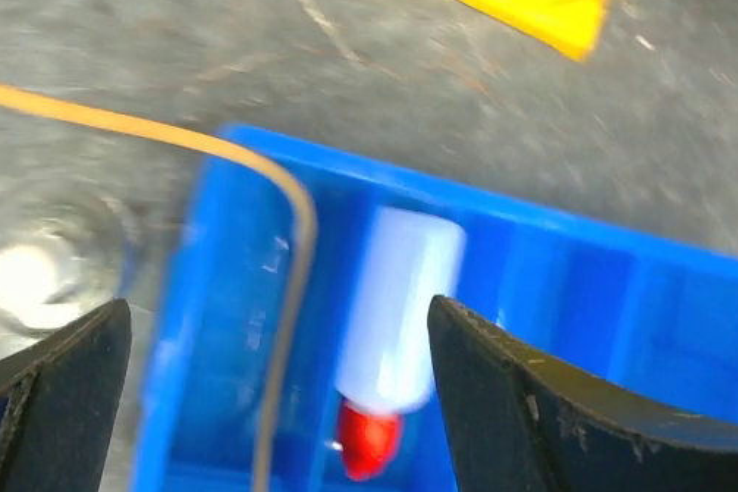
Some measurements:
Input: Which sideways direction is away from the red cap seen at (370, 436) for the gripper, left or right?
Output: left
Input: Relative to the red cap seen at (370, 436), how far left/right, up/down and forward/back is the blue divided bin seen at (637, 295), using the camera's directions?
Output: 167mm to the right; 74mm up; 30mm forward
